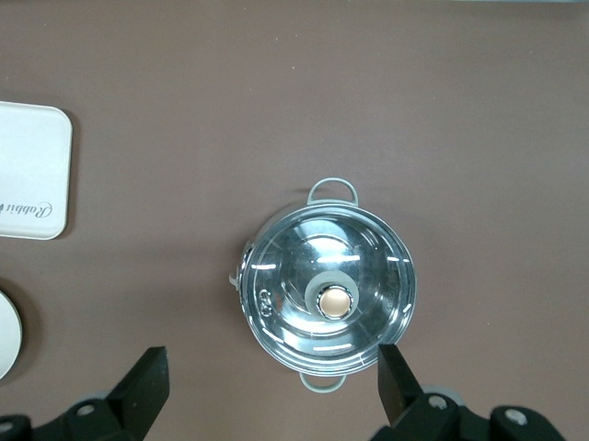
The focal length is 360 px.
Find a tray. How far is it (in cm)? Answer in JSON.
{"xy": [32, 170], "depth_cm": 58.6}
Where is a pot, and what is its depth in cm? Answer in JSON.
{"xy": [328, 296], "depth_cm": 44.0}
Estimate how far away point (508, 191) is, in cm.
62.5
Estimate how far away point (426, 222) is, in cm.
62.2
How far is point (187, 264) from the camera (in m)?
0.608
